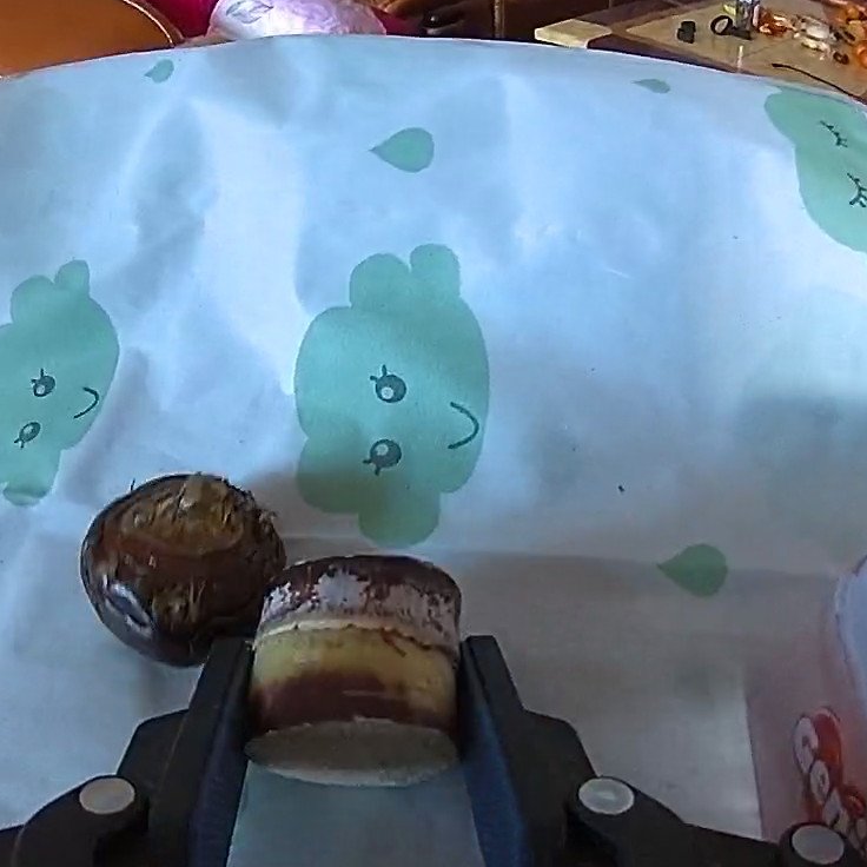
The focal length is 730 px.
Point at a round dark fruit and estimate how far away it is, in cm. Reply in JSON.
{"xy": [179, 568], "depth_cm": 12.7}
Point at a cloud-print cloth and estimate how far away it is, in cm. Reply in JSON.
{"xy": [575, 249], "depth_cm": 14.7}
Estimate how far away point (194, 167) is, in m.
0.17
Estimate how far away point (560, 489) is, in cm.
14.7
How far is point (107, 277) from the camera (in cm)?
17.6
